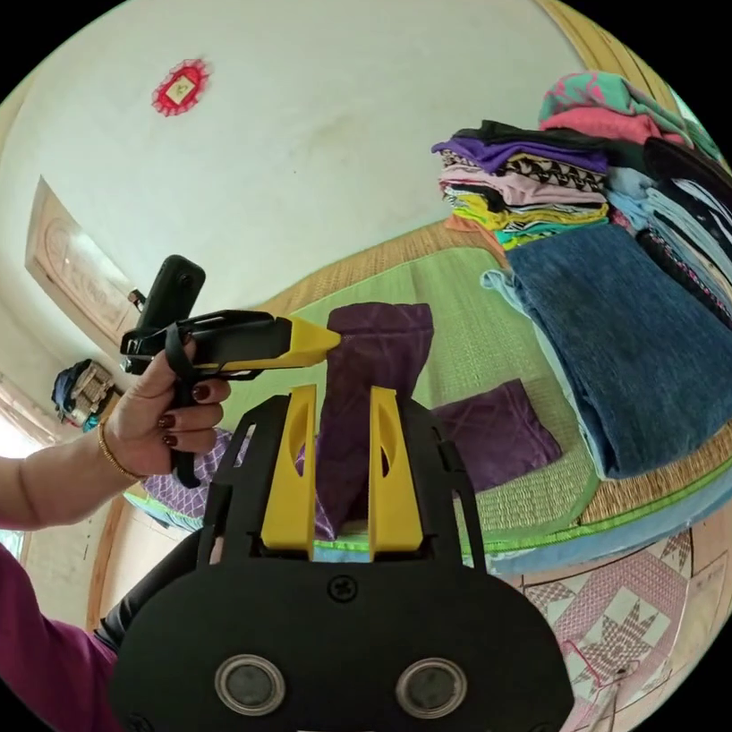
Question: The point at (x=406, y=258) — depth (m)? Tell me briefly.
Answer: It's about 1.29 m away.

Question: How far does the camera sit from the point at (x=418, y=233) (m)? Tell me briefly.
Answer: It's 1.46 m away.

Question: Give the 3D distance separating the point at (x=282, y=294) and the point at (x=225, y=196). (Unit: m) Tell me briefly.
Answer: The distance is about 0.85 m.

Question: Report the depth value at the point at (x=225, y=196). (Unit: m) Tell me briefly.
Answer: Estimated at 1.34 m.

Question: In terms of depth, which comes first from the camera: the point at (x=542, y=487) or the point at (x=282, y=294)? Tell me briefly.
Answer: The nearer one is the point at (x=542, y=487).

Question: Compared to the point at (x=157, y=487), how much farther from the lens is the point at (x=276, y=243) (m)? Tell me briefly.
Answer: 0.72 m.

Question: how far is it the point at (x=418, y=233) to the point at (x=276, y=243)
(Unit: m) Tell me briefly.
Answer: Around 0.97 m, point to point.

